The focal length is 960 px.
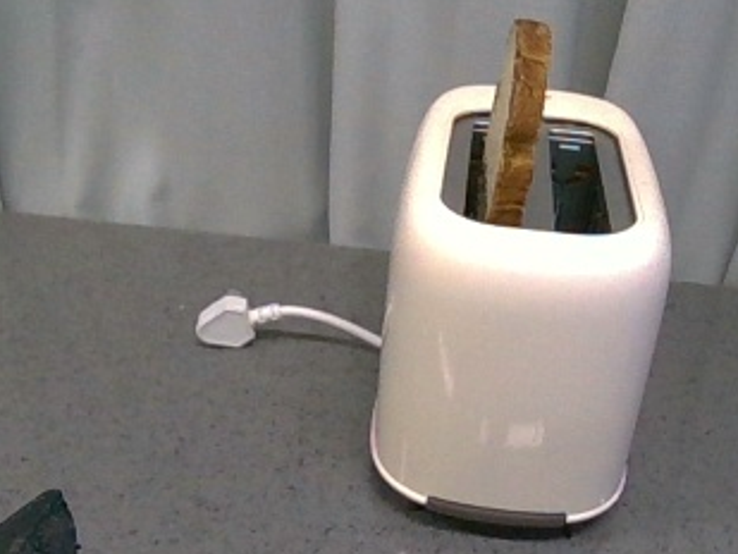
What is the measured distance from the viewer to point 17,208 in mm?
791

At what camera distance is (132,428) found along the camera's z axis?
0.546 meters

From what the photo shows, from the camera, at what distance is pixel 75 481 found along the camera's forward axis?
1.655ft

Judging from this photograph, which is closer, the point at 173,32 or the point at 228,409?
the point at 228,409

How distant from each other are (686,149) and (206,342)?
1.170 feet

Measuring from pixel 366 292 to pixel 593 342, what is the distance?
0.292 meters

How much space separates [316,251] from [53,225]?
21.5cm

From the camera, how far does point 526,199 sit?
453mm

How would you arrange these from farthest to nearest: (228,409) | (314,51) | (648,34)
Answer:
(314,51) > (648,34) > (228,409)

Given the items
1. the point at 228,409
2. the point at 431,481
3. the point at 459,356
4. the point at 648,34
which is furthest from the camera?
the point at 648,34

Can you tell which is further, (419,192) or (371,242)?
(371,242)

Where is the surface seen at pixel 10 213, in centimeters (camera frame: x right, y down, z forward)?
(-29.2, -5.1, 78.4)

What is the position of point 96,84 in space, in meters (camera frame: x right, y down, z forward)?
(-0.204, -0.143, 0.729)

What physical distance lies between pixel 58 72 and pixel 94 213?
0.382 ft

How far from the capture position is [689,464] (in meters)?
0.541

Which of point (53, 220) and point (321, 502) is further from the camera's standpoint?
point (53, 220)

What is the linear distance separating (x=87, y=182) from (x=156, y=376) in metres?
0.245

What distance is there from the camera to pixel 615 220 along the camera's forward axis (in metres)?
0.441

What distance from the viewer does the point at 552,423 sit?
1.444ft

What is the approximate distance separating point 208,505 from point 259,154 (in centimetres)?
32.2

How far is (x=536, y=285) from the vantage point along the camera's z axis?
40.9cm

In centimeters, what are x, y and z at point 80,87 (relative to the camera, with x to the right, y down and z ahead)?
(-21.8, -14.2, 73.3)

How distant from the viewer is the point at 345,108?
2.282 ft
